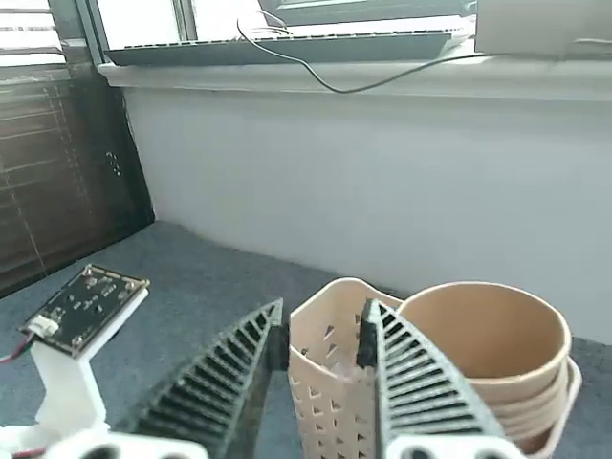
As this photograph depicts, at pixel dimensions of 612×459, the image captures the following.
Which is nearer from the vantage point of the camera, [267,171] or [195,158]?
[267,171]

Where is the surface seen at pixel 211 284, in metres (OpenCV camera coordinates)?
(-0.144, 0.075, 0.592)

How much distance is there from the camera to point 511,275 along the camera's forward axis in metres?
0.44

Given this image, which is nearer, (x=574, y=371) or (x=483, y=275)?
(x=574, y=371)

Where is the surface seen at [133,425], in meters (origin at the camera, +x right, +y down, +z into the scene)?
(-0.033, 0.035, 0.079)

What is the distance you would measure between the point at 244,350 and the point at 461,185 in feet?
1.20

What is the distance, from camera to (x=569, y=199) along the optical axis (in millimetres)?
378

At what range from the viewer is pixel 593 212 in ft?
1.22

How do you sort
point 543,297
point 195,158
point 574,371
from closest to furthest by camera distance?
1. point 574,371
2. point 543,297
3. point 195,158

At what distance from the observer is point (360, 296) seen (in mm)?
283

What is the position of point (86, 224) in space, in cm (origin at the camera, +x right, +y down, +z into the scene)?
(-35.8, -0.9, 67.3)

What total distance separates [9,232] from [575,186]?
26.77 inches

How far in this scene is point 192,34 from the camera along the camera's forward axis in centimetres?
74.6

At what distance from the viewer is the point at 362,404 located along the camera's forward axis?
0.684 ft

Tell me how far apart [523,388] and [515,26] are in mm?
276

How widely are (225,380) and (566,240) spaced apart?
39.2 cm

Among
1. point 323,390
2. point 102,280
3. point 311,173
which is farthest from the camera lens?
point 311,173

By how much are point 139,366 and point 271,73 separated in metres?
0.34

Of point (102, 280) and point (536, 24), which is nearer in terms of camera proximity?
point (102, 280)

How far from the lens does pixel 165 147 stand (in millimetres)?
659

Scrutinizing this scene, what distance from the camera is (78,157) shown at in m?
0.64

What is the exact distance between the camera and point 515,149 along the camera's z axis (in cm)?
38.2

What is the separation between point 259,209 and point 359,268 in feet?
0.54
